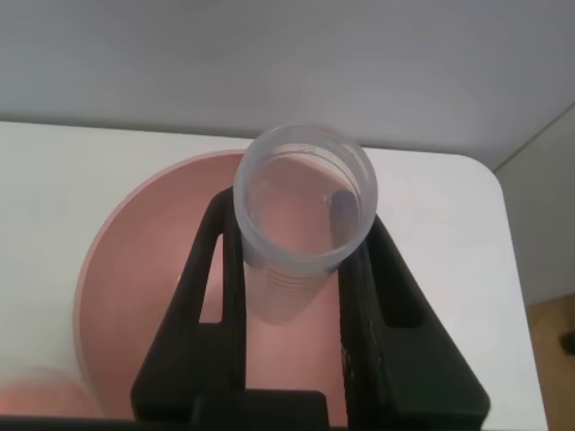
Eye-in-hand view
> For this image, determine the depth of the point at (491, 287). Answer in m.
~0.264 meters
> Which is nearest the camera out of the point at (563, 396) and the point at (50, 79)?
The point at (50, 79)
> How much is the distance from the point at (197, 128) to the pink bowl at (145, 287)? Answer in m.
~0.129 meters
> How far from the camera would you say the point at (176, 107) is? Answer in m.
~0.262 meters
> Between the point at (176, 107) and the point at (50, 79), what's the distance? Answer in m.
~0.081 meters
